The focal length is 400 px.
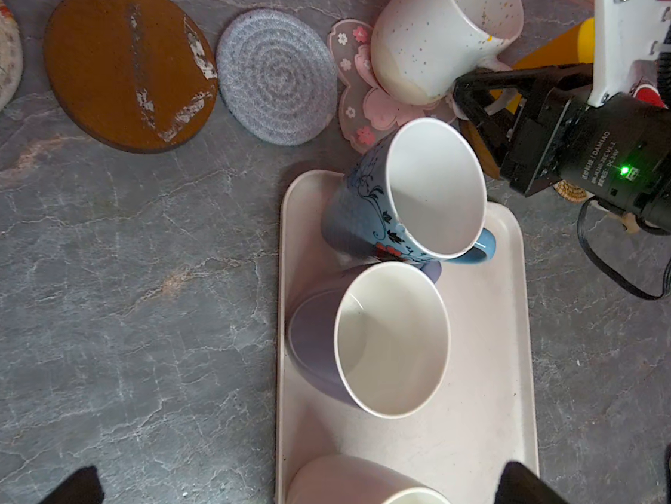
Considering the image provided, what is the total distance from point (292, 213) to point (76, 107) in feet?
0.52

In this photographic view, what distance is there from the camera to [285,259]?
0.31m

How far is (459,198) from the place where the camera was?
0.28m

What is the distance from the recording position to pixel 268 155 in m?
0.32

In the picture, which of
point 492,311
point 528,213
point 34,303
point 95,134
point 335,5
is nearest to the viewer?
point 34,303

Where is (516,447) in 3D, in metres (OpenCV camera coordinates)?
(0.175, 0.179, 0.410)

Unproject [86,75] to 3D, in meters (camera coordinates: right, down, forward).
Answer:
(-0.160, -0.106, 0.245)

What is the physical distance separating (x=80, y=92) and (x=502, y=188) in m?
0.40

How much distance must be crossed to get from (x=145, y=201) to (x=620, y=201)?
11.95 inches

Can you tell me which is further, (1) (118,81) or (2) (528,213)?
(2) (528,213)

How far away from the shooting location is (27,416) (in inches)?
8.49

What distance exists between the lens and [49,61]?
0.771ft

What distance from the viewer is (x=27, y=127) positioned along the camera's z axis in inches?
9.21

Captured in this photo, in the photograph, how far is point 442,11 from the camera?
0.957 ft

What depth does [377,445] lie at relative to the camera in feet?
1.08

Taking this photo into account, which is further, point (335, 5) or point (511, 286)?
point (511, 286)

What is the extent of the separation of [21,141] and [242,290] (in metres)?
0.17

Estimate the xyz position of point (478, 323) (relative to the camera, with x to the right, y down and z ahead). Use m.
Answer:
(0.136, 0.065, 0.405)

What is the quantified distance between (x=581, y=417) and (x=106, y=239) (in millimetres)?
507

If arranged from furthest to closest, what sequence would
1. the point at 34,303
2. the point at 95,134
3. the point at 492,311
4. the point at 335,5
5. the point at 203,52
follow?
1. the point at 492,311
2. the point at 335,5
3. the point at 203,52
4. the point at 95,134
5. the point at 34,303

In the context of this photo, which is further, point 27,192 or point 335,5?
point 335,5

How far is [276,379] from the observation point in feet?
0.96

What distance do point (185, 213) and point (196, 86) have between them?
0.09 metres
